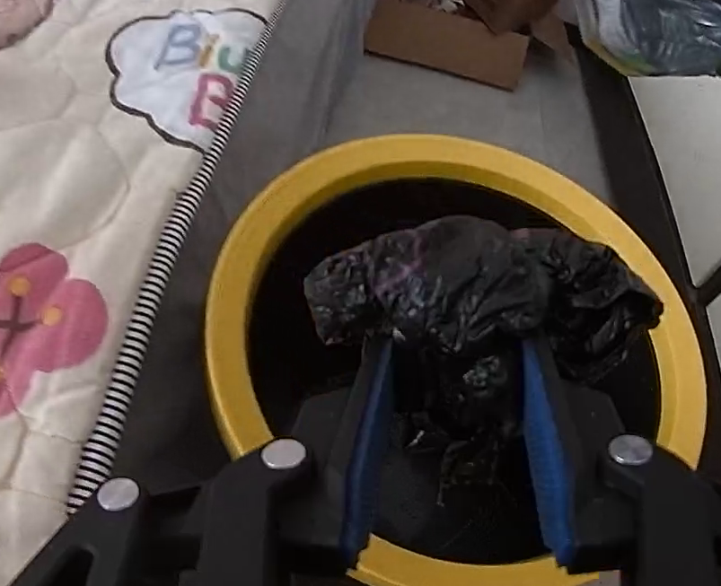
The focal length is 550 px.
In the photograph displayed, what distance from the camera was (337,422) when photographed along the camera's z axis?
3.87 inches

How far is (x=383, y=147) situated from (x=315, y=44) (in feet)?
0.668

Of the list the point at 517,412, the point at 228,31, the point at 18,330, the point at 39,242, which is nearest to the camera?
the point at 517,412

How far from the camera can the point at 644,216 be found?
99.8cm

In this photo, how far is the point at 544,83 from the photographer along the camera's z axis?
1.407 meters

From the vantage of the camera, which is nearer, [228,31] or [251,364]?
[251,364]

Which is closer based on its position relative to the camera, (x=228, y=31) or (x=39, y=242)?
(x=39, y=242)

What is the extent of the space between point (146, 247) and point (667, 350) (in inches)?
11.48

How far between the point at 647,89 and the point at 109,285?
1211 millimetres

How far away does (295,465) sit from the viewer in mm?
83

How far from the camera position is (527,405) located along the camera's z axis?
0.345 ft

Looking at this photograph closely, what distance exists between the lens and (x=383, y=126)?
1.177 metres

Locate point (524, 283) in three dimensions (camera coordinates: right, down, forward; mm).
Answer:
(36, -2, 117)

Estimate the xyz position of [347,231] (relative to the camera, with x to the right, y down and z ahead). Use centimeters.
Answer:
(-0.8, -3.9, 34.6)

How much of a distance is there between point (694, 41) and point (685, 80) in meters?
1.015

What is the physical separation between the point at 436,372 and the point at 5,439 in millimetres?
174

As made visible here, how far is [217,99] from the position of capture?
306mm

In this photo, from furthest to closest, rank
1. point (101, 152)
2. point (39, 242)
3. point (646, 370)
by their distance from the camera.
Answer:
point (646, 370)
point (101, 152)
point (39, 242)

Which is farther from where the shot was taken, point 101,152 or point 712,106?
point 712,106

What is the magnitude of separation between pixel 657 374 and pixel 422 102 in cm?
108.1

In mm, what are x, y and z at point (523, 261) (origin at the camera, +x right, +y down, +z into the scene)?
(36, -7, 120)

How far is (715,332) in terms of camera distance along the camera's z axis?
73.7 centimetres

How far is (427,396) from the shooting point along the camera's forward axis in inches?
4.61
